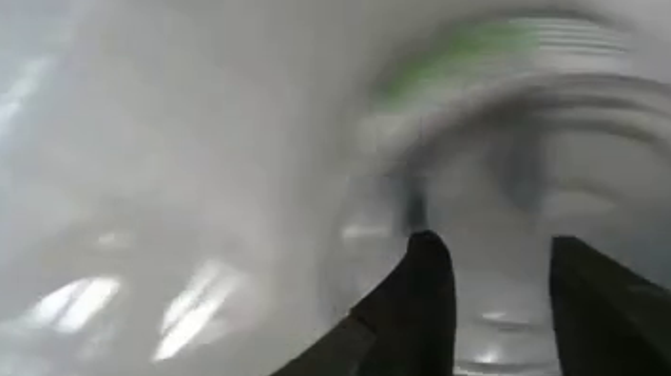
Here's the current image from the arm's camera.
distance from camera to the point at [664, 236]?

About 13.4 cm from the camera.

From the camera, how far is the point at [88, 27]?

The depth is 12.6 cm.

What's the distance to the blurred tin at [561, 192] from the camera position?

Approximately 13.0 cm.

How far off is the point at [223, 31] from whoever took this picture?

The depth is 12.5 cm.

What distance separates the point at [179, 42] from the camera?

Approximately 12.7 cm.

